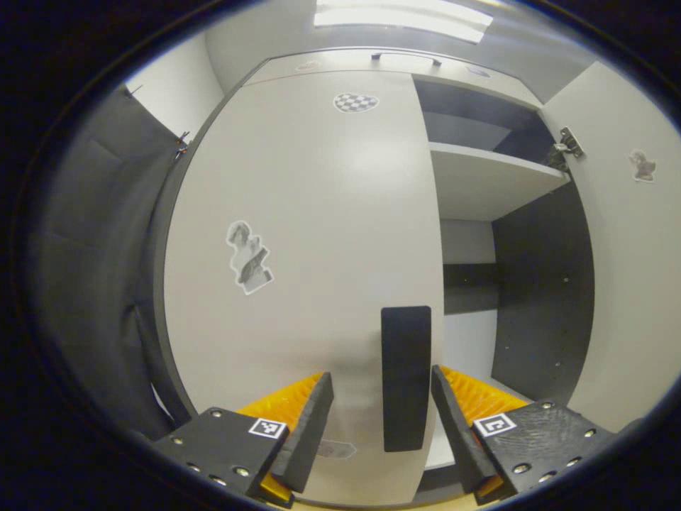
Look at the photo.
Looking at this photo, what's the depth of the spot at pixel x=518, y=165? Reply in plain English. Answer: The range from the camera to the spot at pixel x=518, y=165 is 20.3 cm.
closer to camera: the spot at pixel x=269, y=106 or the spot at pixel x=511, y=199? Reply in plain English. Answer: Of the spot at pixel x=269, y=106 and the spot at pixel x=511, y=199, the camera is closer to the spot at pixel x=269, y=106.
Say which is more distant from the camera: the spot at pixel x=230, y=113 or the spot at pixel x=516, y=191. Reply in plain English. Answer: From the camera's viewpoint, the farther of the spot at pixel x=230, y=113 and the spot at pixel x=516, y=191 is the spot at pixel x=516, y=191.
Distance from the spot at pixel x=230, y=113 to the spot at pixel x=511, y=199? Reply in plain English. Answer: The distance of the spot at pixel x=511, y=199 from the spot at pixel x=230, y=113 is about 45.9 cm.
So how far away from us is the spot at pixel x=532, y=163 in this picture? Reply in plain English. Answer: Measured from the camera, the spot at pixel x=532, y=163 is 20.0 cm away.
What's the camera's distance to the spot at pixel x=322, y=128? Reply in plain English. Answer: The spot at pixel x=322, y=128 has a depth from the camera of 18.3 cm.
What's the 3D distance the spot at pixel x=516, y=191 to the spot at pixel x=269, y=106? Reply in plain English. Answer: The real-world distance between the spot at pixel x=516, y=191 and the spot at pixel x=269, y=106 is approximately 38.5 cm.
